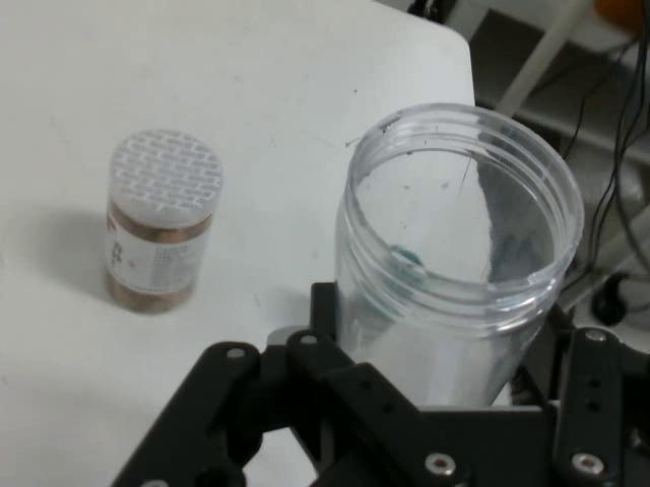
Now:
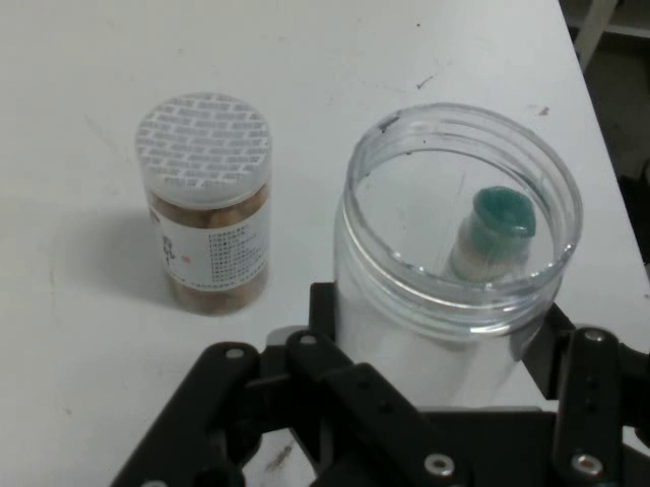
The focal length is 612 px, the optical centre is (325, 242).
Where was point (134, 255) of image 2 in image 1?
[78, 250]
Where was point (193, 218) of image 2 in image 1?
[145, 232]
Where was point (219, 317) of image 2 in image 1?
[148, 316]
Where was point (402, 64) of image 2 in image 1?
[337, 122]
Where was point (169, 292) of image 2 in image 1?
[106, 289]
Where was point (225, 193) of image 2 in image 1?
[179, 217]
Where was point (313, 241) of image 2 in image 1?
[238, 263]
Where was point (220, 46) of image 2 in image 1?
[181, 75]
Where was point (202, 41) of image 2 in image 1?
[165, 67]
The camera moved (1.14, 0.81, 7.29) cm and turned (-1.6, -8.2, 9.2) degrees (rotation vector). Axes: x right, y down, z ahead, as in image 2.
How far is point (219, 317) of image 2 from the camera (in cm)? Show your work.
Match in image 1: (148, 316)
Lens distortion: small
Corrected for the turn = (148, 316) rotated by (1.6, 8.2, -9.2) degrees = (252, 316)
Parallax in x = 252 - 219 = 33 px
Pixels from centre = 252 - 325 = -73 px
Depth = (focal length · move right - pixels from centre · move ahead) / parallax = (612 · 1.14 - (-73) · 7.29) / 33 = (697.68 - (-532.17)) / 33 = 1229.85 / 33 = 37.3 cm
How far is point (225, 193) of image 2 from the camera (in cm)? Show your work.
Match in image 1: (179, 217)
Lens distortion: small
Corrected for the turn = (179, 217) rotated by (1.6, 8.2, -9.2) degrees = (265, 217)
Parallax in x = 265 - 225 = 40 px
Pixels from centre = 265 - 325 = -60 px
Depth = (focal length · move right - pixels from centre · move ahead) / parallax = (612 · 1.14 - (-60) · 7.29) / 40 = (697.68 - (-437.4)) / 40 = 1135.08 / 40 = 28.4 cm
